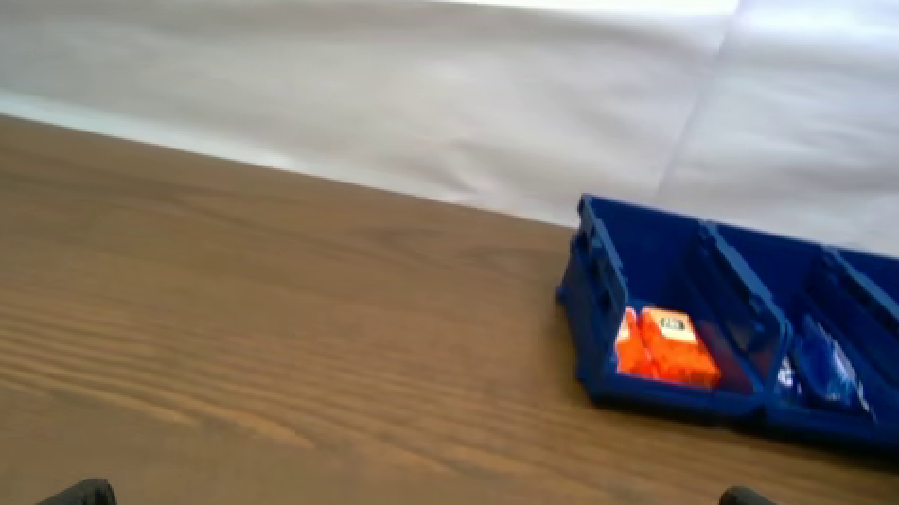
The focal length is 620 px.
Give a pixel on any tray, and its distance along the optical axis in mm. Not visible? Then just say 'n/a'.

(597, 305), 399 millimeters

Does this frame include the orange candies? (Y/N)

Y

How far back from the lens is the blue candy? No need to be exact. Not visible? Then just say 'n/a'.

399 millimeters

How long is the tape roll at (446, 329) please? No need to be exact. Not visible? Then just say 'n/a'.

n/a

